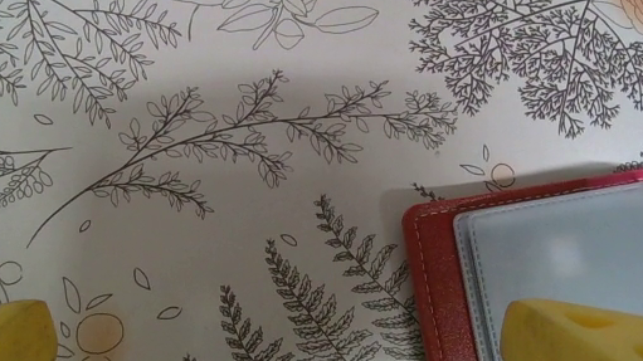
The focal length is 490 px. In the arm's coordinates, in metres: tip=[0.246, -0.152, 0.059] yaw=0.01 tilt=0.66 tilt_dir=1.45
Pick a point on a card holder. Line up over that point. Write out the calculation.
Card holder: at (605, 249)
Going straight down, the gripper lands at: (280, 294)
Error right in the picture ~ 0.099 m
Error up in the picture ~ 0.010 m
Picture right, in the arm's axes = (cos(yaw), sin(yaw)) = (cos(0.01), sin(0.01)) = (1.000, 0.010)
Picture up, in the arm's axes = (-sin(yaw), cos(yaw)) = (-0.010, 1.000)
Move = error right * picture right + error up * picture up = 0.099 * (1.000, 0.010) + 0.010 * (-0.010, 1.000) = (0.099, 0.011) m
Goal = tip + move = (0.246, -0.152) + (0.099, 0.011) = (0.345, -0.141) m
Distance to move = sqrt(0.099**2 + 0.011**2) = 0.100 m
Lined up before moving (within 0.02 m)? 0.100 >= 0.02, so no
